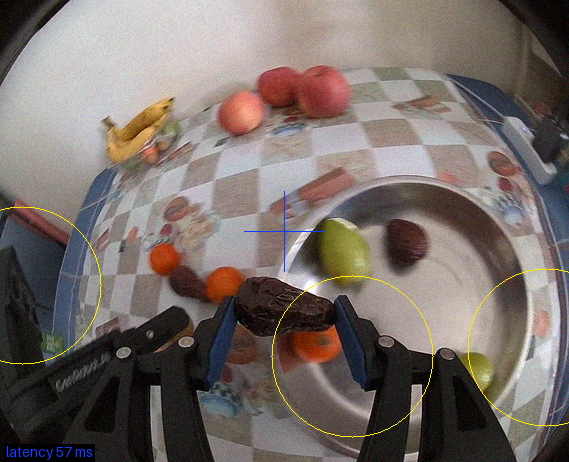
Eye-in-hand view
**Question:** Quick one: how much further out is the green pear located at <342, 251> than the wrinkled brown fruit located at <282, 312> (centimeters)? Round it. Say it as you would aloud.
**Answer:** five centimetres

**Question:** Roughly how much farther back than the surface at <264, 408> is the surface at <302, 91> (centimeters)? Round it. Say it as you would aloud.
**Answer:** eight centimetres

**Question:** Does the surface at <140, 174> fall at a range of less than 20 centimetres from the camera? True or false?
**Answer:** false

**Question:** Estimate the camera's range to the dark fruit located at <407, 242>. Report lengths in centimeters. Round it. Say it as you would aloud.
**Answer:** fifteen centimetres

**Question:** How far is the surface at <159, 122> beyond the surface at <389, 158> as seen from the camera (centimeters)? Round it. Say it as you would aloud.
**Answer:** thirteen centimetres

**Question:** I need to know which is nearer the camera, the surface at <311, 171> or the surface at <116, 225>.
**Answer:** the surface at <311, 171>

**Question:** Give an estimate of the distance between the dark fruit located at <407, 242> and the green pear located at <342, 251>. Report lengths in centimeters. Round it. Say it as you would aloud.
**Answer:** five centimetres

